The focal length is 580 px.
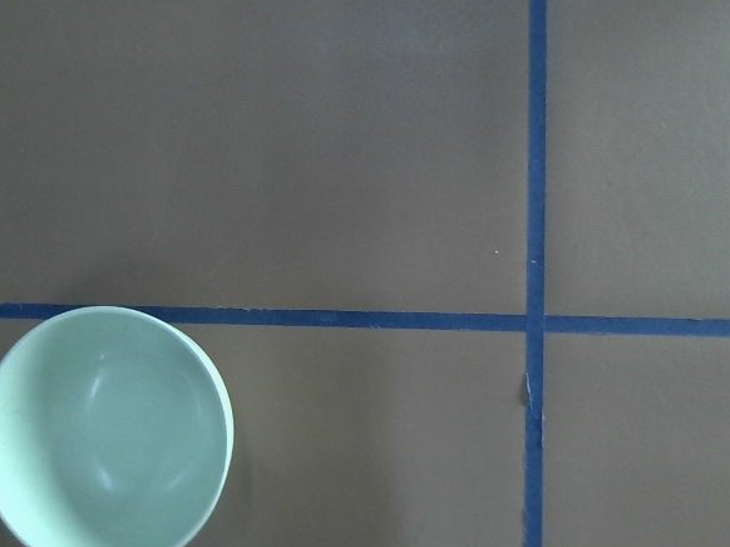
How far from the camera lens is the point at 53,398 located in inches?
13.26

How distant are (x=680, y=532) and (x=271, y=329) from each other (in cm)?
26.0

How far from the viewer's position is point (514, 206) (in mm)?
339

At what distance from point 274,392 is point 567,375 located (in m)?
0.172

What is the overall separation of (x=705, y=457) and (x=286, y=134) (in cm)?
30.5

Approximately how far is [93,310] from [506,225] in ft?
0.763

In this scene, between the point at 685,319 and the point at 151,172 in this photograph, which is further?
the point at 151,172

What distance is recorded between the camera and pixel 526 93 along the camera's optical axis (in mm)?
341

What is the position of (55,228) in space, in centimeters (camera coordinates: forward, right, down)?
(36.0, -19.3, -2.8)

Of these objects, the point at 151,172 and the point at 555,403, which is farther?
the point at 151,172

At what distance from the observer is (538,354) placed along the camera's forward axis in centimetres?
33.6

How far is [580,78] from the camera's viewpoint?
33.9 cm

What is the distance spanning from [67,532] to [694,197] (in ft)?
1.299

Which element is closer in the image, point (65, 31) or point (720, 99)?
point (720, 99)

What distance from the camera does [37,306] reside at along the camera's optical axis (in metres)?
0.360

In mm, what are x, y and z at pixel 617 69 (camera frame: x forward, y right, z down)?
(338, 147, -119)

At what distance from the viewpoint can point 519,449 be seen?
1.099ft

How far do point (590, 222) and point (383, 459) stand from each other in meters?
0.183

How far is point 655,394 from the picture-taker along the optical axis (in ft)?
1.085

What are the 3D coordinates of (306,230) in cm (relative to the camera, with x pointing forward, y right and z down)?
(34.8, -3.5, -2.6)

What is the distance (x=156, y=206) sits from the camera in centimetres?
35.5
